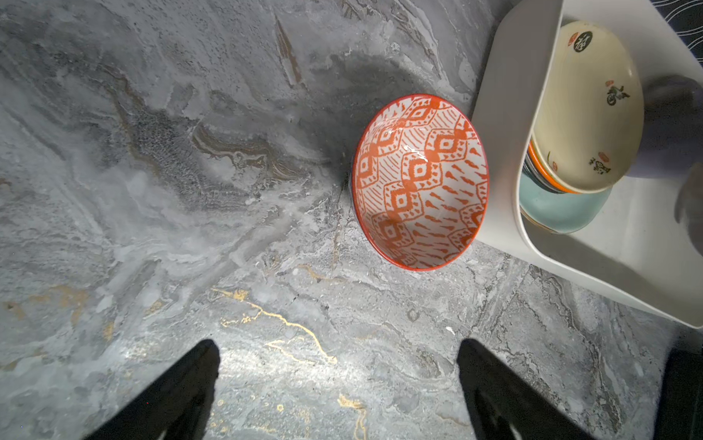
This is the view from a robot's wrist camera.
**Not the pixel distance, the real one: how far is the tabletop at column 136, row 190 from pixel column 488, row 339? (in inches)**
roughly 13.9 inches

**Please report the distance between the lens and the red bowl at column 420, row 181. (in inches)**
roughly 8.8 inches

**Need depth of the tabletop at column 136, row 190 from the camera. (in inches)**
roughly 6.6 inches

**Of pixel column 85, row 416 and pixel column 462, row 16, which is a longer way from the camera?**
pixel column 462, row 16

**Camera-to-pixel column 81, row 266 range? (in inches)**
roughly 6.3 inches

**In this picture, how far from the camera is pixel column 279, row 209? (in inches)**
roughly 8.0 inches

